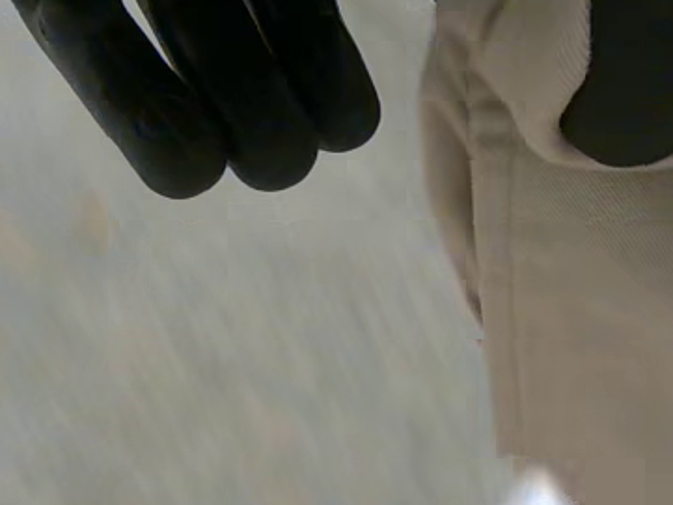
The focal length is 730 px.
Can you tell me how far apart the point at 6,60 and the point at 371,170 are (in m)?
0.29

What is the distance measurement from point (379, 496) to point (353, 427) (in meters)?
0.06

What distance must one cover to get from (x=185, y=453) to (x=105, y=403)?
72 mm

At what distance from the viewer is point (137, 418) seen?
1.859 feet

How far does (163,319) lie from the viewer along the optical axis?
22.28 inches

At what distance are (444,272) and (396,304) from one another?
4.8cm

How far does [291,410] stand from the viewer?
0.59 metres

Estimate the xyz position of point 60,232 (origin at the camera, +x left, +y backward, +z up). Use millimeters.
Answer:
(205, -545, 16)

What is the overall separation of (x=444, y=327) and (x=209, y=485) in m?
0.22

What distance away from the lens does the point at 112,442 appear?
0.56 metres

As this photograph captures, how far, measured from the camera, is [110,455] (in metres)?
0.56

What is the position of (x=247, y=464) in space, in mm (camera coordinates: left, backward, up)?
(69, -583, -164)

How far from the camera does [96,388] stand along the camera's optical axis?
22.02 inches

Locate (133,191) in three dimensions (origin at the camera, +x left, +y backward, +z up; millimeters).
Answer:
(153, -552, 47)

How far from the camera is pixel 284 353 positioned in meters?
0.58

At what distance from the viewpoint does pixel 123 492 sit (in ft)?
1.86

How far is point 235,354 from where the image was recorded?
578 mm

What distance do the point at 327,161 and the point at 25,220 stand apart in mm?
231
